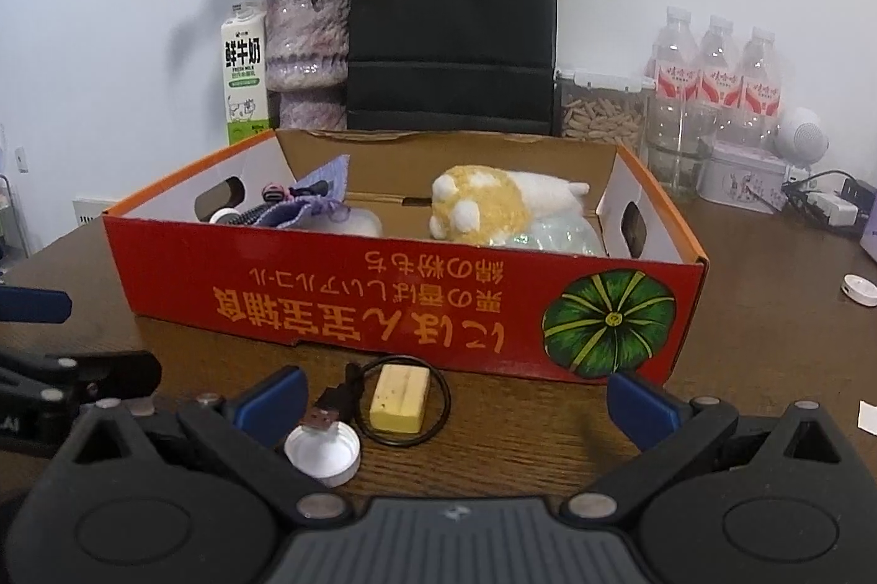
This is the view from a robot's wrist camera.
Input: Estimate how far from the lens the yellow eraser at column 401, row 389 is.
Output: 196mm.
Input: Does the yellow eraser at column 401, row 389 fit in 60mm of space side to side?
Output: Yes.
